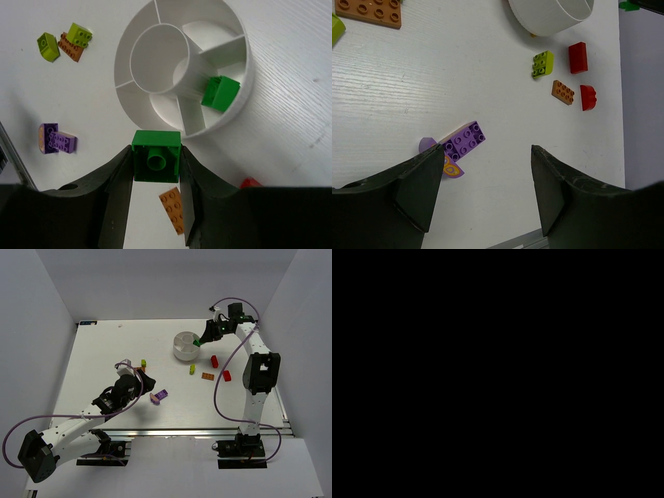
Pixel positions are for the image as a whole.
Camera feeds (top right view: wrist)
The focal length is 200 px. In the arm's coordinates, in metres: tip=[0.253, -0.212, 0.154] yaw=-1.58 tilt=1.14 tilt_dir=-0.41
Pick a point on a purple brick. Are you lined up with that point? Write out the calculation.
Purple brick: pixel (465, 140)
Spot straight below the gripper: (419, 149)
Error right in the image ~ 0.055 m
Error up in the image ~ 0.012 m
Image right, in the arm's axes = (cos(yaw), sin(yaw)) = (cos(-1.58), sin(-1.58)) = (-0.009, -1.000)
Image up, in the arm's axes = (-sin(yaw), cos(yaw)) = (1.000, -0.009)
Move = error right * image right + error up * image up = 0.055 * (-0.009, -1.000) + 0.012 * (1.000, -0.009) = (0.012, -0.055) m
New position = tip + move = (0.253, -0.212) + (0.012, -0.055) = (0.265, -0.267) m
Length of the move = sqrt(0.012**2 + (-0.055)**2) = 0.056 m
Lined up (within 0.02 m)? 0.056 >= 0.02, so no
